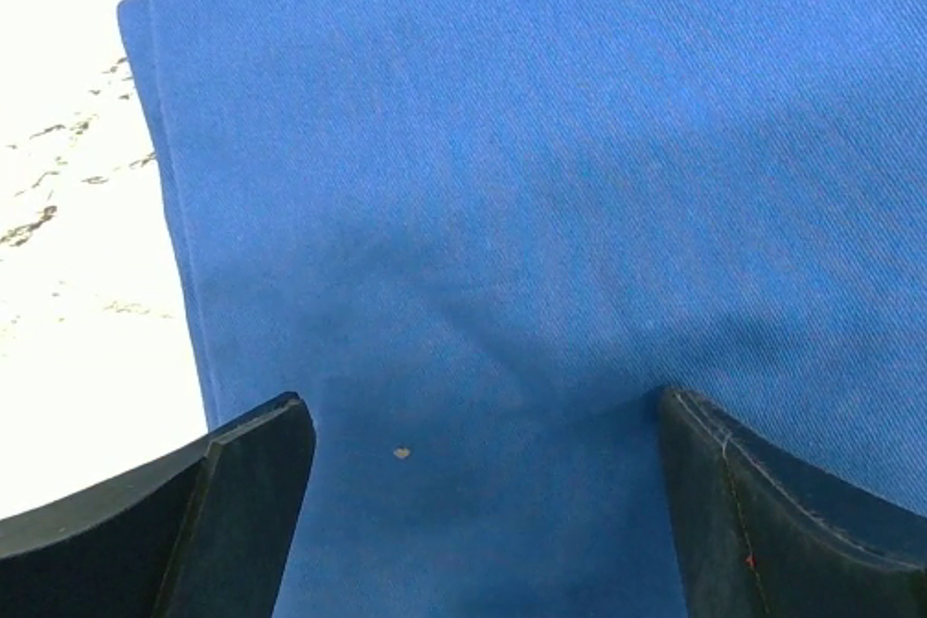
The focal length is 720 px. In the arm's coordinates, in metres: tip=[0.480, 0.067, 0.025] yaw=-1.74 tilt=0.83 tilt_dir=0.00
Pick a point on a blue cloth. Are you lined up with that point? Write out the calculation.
Blue cloth: at (532, 148)
Going straight down, the gripper lands at: (489, 401)
Error right in the image ≈ 0.010 m
Error up in the image ≈ 0.054 m
Image right, in the arm's axes = (cos(yaw), sin(yaw)) = (cos(-1.74), sin(-1.74)) = (-0.168, -0.986)
Image up, in the arm's axes = (-sin(yaw), cos(yaw)) = (0.986, -0.168)
Move = error right × image right + error up × image up = 0.010 × (-0.168, -0.986) + 0.054 × (0.986, -0.168) = (0.052, -0.019) m
Goal = tip + move = (0.480, 0.067) + (0.052, -0.019) = (0.532, 0.048) m
Distance to move = √(0.052² + (-0.019)²) = 0.055 m
Lined up (within 0.02 m)? 0.055 ≥ 0.02, so no
